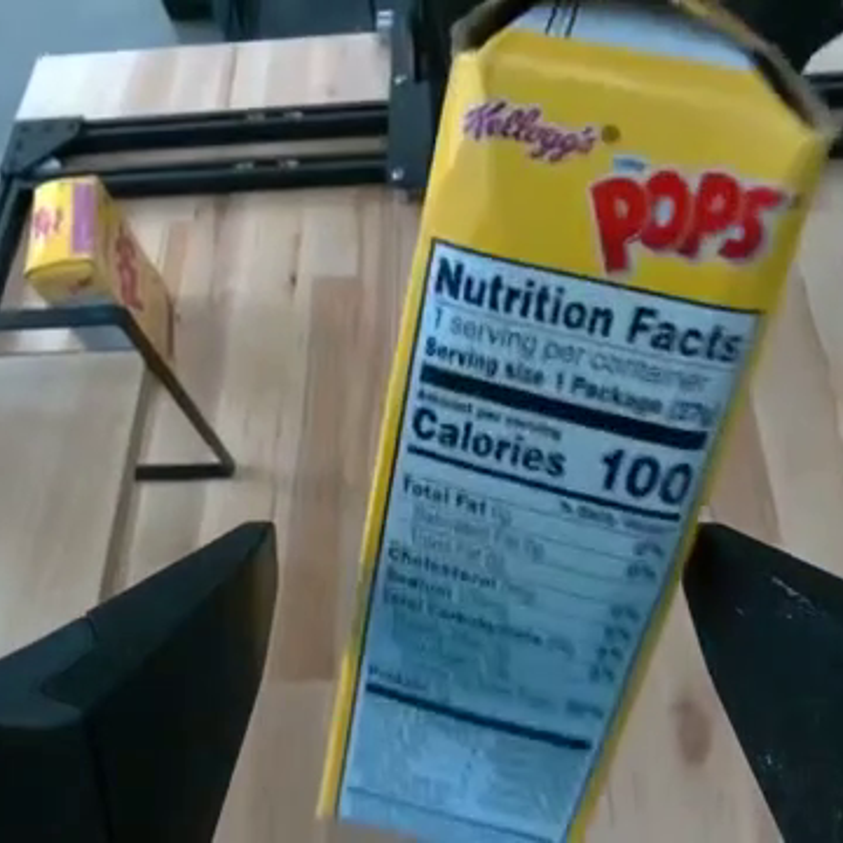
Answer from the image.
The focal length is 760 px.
If this photo were flipped top-to-bottom, on which side would the yellow cereal box at pixel (638, 136) appear, left or right? -> right
Pushing the yellow cereal box at pixel (638, 136) leftward: does that bring it nearer the image centre? -> yes
